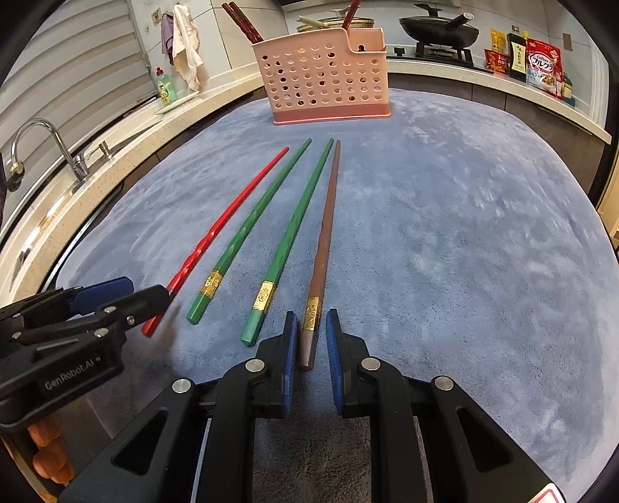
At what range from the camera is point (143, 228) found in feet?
0.729

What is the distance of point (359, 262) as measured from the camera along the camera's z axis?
146 millimetres

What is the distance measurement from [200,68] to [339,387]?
1.072 meters

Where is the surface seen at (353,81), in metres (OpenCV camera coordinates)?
(0.058, -0.245, 0.260)

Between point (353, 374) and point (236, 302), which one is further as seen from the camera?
point (236, 302)

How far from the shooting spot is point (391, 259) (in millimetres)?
143

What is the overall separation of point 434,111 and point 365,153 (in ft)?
0.692

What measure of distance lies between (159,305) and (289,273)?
86 millimetres

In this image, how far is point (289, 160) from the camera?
24.2cm

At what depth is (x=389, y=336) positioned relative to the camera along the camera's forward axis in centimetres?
11.4

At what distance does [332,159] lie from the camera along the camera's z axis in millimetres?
229

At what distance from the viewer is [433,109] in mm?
309

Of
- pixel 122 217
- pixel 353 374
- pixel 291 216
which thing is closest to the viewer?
pixel 353 374

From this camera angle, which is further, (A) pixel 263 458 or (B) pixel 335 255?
(B) pixel 335 255

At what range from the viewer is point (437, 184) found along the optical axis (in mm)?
180

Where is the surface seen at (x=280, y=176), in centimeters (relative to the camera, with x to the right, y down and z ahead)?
(-2.9, -8.1, 22.1)

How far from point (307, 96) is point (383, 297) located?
1.008 ft
